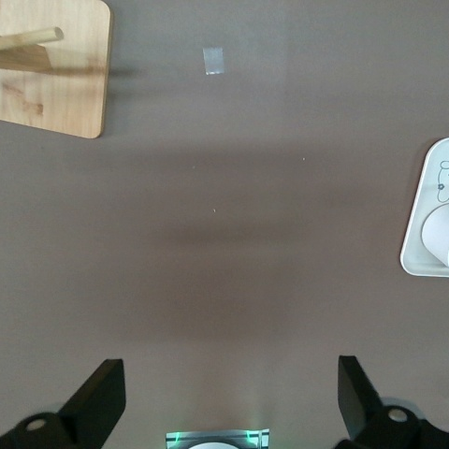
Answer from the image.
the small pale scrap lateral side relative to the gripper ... left
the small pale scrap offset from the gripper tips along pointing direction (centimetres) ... 30.8
